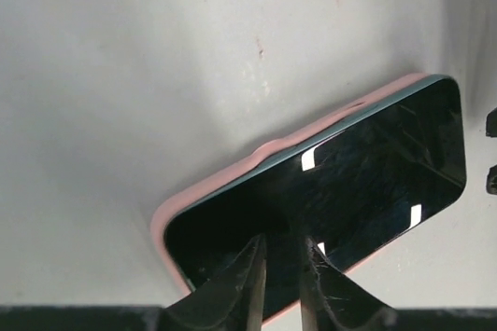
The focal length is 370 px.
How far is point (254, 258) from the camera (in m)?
0.115
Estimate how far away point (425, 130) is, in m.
0.172
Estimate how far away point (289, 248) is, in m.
0.163
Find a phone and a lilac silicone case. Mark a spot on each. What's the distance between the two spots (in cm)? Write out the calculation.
Phone: pixel (352, 180), depth: about 16.5 cm
Lilac silicone case: pixel (182, 200), depth: about 14.1 cm
Difference in the image plane: about 7.1 cm
Depth difference = 16.5 - 14.1 = 2.4 cm
Distance = sqrt(difference in the image plane^2 + depth difference^2) = sqrt(7.1^2 + 2.4^2) = 7.5 cm
